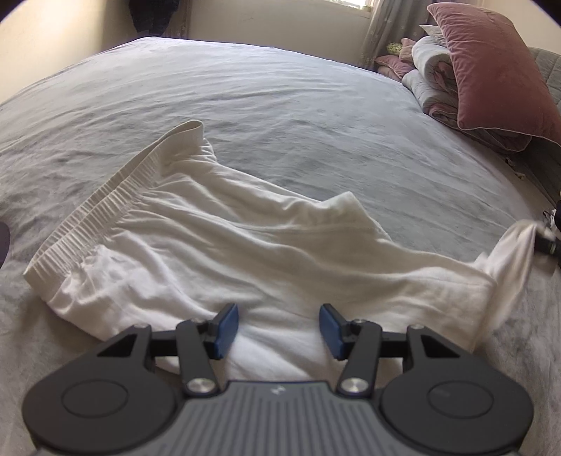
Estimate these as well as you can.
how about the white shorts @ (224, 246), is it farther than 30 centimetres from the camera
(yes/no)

no

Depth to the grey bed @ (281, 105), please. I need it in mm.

428 millimetres.

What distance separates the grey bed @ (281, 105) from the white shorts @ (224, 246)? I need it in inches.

I get 13.7 inches.

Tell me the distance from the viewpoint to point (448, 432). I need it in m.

Somewhere near 0.037 metres.

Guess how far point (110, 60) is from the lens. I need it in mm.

Roughly 690 millimetres.

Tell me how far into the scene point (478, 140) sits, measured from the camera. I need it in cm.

Point (478, 140) sits about 66.8 centimetres away.

